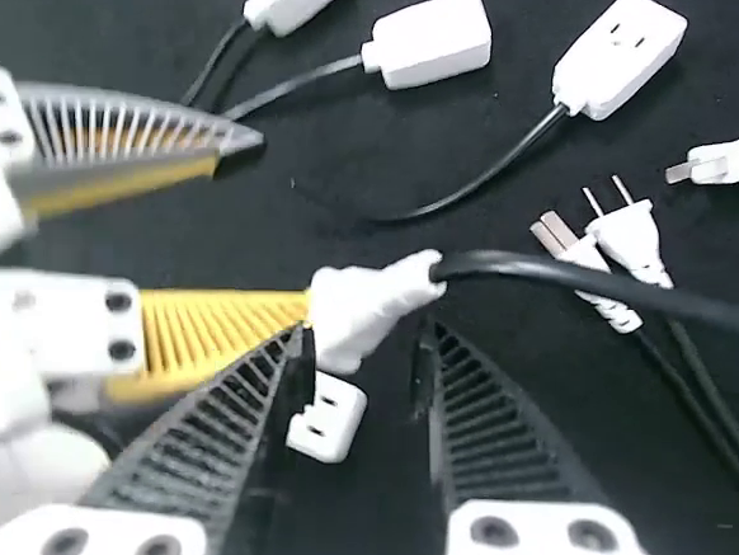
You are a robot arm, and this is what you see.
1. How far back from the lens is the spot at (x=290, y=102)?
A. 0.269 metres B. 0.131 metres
A
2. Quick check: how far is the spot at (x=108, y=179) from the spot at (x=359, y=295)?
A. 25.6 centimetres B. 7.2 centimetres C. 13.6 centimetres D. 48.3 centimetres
B
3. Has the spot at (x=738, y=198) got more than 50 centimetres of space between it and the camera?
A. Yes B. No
B
